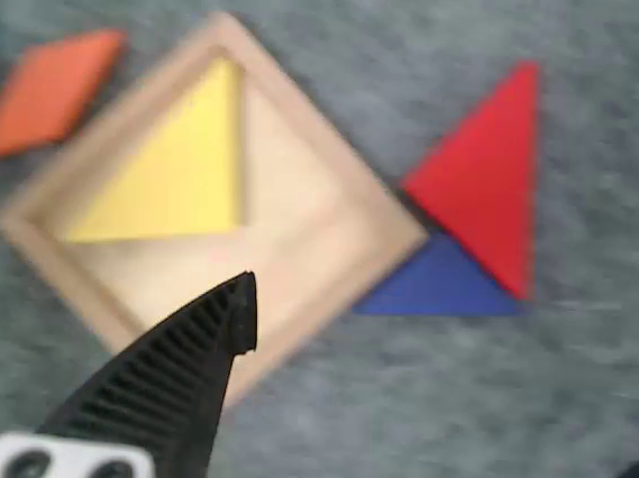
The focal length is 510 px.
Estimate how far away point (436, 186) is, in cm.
20.8
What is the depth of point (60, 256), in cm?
22.3
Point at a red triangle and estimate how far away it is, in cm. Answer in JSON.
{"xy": [482, 180], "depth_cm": 20.7}
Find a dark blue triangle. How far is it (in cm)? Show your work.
Location: (437, 282)
Edge pixels: (436, 314), (437, 233)
Apparent span = √((437 − 436)² + (314 − 233)²) = 81 px
True span ≈ 3.3 cm
Depth = focal length × true span / apparent span = 510 × 3.3 / 81 = 20.8 cm
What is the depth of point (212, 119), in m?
0.215
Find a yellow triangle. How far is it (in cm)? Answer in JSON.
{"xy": [180, 169], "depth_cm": 21.8}
